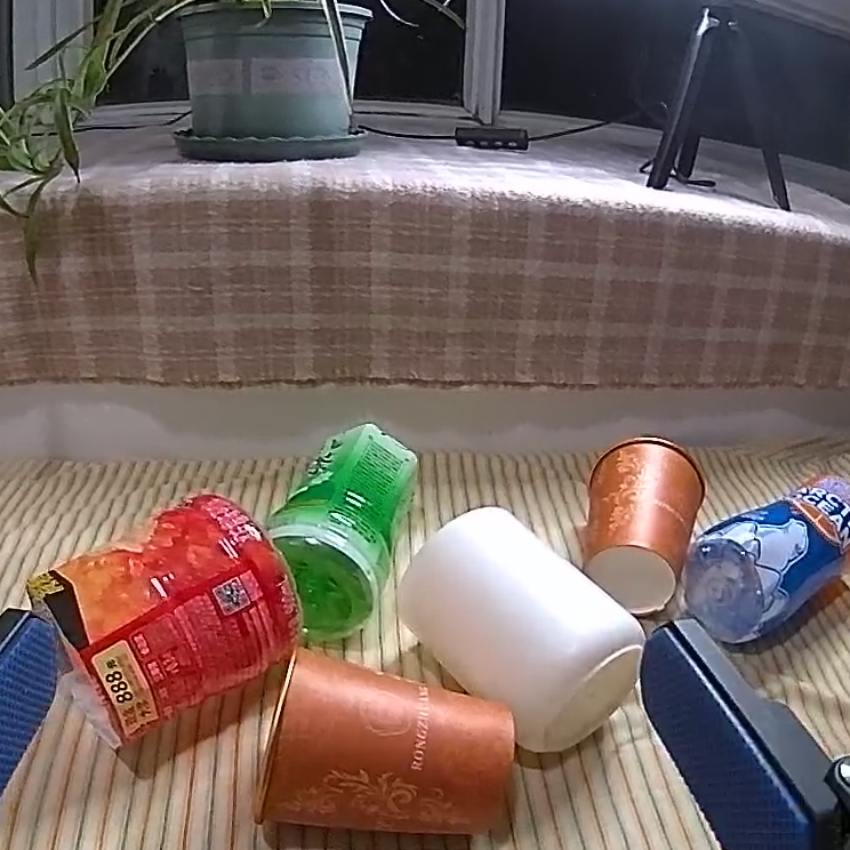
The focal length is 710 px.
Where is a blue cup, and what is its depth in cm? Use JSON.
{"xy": [787, 556], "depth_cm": 30.4}
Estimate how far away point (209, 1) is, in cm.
43.7
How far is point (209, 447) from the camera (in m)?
0.485
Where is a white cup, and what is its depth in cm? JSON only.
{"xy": [524, 625], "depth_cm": 26.4}
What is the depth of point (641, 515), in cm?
34.5
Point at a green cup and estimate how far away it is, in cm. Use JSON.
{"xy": [347, 528], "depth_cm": 32.4}
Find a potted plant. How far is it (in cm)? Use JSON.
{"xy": [273, 65], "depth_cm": 45.5}
